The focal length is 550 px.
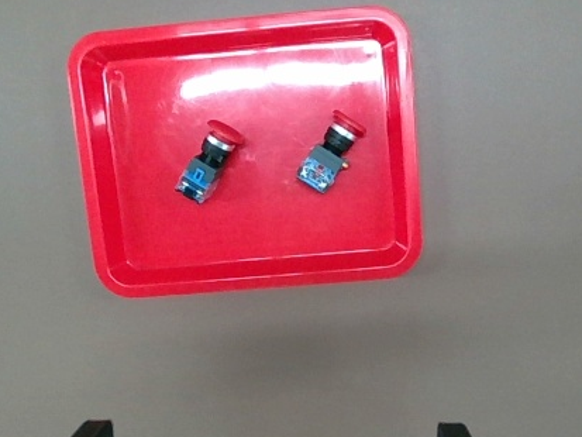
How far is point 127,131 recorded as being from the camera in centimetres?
56.6

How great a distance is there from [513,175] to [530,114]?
0.06 metres

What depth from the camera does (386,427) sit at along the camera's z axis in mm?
595

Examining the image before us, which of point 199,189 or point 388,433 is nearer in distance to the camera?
point 199,189

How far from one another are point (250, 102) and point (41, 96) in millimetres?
214

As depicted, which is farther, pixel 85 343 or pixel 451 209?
pixel 85 343

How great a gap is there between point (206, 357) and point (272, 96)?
0.940ft

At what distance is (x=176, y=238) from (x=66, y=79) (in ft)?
0.64

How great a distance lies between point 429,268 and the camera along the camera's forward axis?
570 mm

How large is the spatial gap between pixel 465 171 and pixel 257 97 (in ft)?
0.74

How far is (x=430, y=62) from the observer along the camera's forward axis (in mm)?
543

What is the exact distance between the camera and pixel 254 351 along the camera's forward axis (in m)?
0.59

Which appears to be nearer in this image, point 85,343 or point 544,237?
point 544,237

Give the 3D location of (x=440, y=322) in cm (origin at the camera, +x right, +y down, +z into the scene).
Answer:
(16.0, 11.1, 57.6)

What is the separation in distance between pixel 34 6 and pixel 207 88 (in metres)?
0.19

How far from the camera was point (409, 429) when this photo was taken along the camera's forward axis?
0.59 meters

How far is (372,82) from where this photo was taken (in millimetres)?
547

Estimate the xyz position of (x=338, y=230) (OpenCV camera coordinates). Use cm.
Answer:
(5.0, 1.3, 56.8)

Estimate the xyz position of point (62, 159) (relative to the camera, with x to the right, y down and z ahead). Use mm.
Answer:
(-237, -60, 575)

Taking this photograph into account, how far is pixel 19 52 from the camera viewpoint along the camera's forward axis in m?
0.56

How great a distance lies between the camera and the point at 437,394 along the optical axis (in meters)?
0.59
